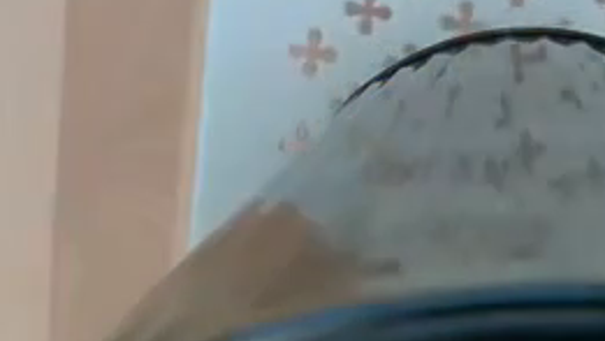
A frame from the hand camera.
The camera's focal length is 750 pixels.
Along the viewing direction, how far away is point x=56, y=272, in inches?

Close to 12.8 in.

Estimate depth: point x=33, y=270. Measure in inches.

It's 12.9 in away.

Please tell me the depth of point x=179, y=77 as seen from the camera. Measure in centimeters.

The camera is 30.3 cm from point x=179, y=77.

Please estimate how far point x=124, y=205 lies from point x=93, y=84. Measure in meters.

About 0.047 m.

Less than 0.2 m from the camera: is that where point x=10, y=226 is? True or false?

false

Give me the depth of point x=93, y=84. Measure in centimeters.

31.1 cm.

